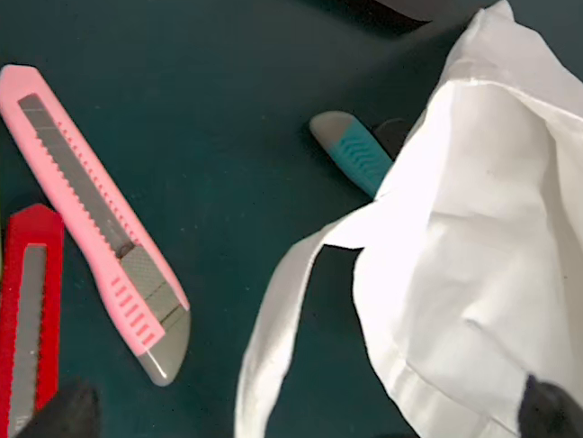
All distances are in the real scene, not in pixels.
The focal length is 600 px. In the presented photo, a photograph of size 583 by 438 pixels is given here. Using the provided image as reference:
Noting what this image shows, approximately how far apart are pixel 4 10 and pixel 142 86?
0.076 meters

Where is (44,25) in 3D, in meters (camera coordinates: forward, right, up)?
(0.300, -0.126, 0.093)

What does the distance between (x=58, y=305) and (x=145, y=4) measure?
157mm

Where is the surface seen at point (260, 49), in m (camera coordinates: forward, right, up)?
(0.374, -0.020, 0.102)

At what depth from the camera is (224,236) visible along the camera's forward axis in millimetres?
343

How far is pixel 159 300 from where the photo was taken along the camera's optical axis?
304 mm

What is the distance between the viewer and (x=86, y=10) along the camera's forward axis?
31.4 centimetres

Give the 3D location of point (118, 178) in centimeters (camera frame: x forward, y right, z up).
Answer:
(31.4, -8.8, 2.1)

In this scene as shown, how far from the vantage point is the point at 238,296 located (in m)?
0.344

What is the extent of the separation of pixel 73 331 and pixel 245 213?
0.106m

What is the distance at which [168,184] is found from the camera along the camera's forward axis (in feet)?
1.077

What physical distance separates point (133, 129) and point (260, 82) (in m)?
0.088

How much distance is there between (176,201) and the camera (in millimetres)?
330

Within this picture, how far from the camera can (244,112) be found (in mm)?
361

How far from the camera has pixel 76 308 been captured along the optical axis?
11.64 inches

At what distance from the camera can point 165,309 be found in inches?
12.01
